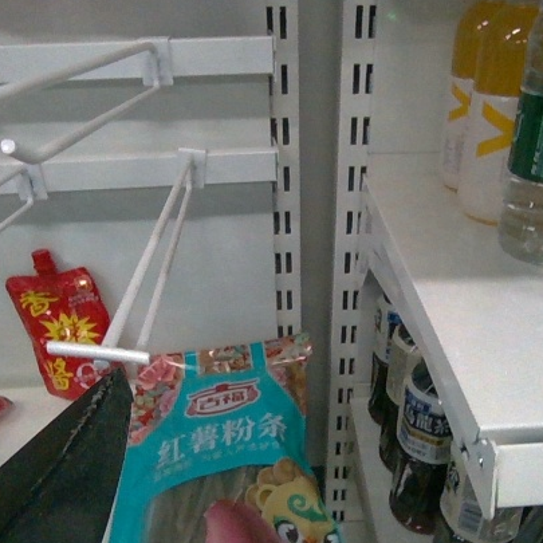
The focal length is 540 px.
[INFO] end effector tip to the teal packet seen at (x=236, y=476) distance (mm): 391
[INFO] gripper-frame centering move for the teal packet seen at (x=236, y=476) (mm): left: 65, down: 309
